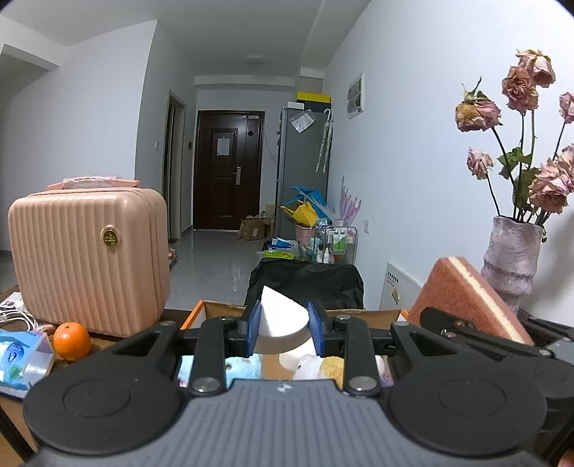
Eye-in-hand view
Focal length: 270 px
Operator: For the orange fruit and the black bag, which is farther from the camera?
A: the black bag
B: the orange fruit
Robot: A: the black bag
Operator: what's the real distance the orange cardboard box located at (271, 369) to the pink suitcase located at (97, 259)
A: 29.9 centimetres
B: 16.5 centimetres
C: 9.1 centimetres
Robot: A: 29.9 centimetres
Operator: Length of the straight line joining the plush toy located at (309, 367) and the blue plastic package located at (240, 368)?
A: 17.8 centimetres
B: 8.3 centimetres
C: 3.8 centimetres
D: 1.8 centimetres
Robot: B: 8.3 centimetres
